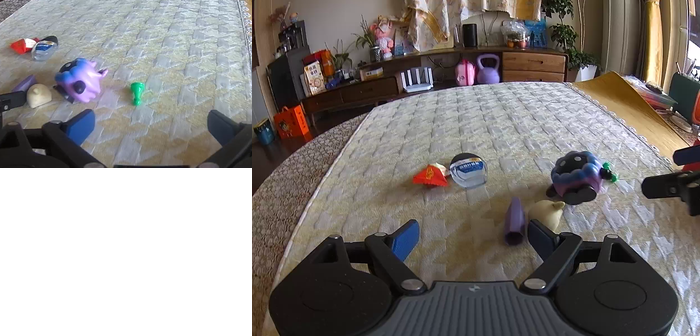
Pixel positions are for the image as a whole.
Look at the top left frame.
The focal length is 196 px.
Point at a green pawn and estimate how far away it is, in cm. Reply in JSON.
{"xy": [136, 93], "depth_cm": 21.6}
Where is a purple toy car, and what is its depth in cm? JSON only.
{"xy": [80, 83], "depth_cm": 17.9}
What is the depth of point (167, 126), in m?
0.197
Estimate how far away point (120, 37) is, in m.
0.307
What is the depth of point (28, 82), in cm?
20.3
